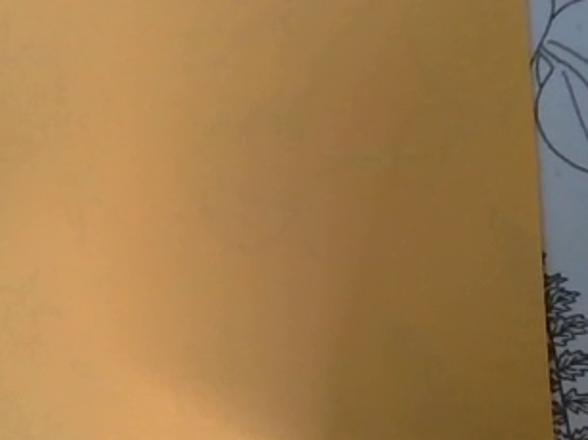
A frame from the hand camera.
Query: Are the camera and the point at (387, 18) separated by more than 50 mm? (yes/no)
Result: yes
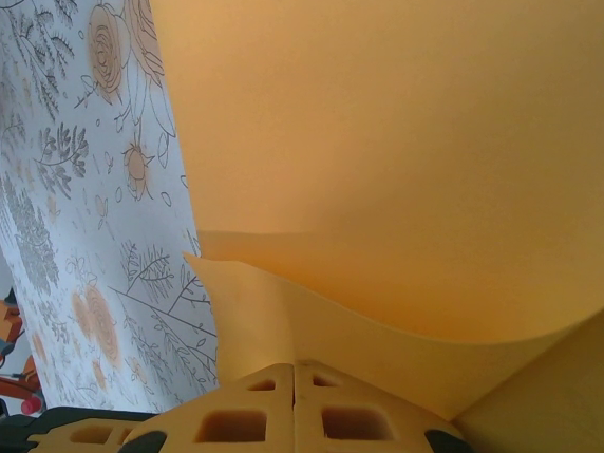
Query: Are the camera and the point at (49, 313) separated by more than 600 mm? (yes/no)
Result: no
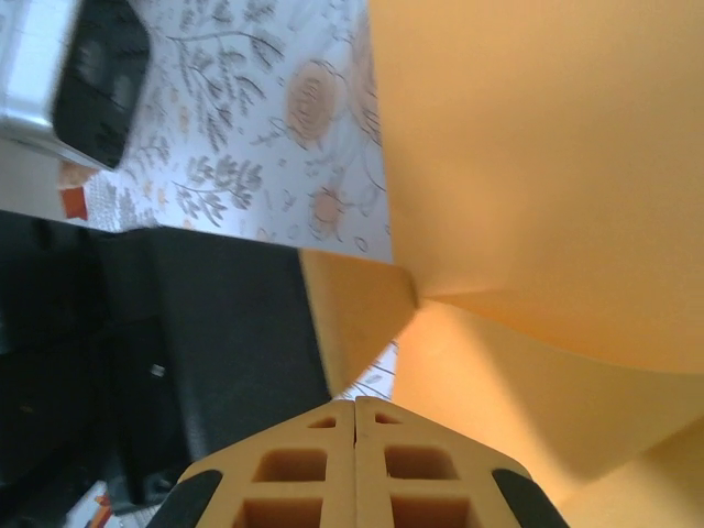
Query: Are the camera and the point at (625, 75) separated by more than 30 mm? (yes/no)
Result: yes
